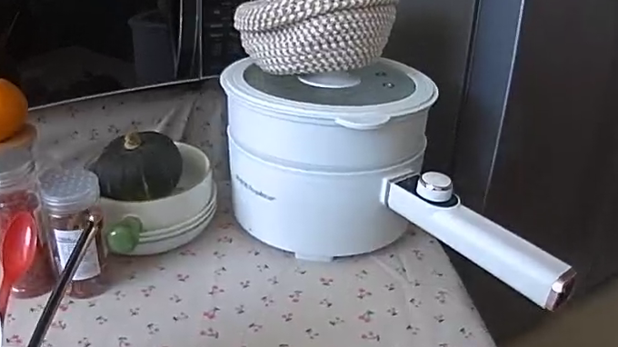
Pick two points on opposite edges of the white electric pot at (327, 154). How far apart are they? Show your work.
Physical size ≈ 20.3 cm
Opposite edges: (383, 246), (418, 72)
Apparent size = √((418 − 383)² + (246 − 72)²) = 177 px
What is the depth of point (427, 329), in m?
0.537
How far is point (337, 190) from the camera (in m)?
0.558
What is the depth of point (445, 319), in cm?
54.9
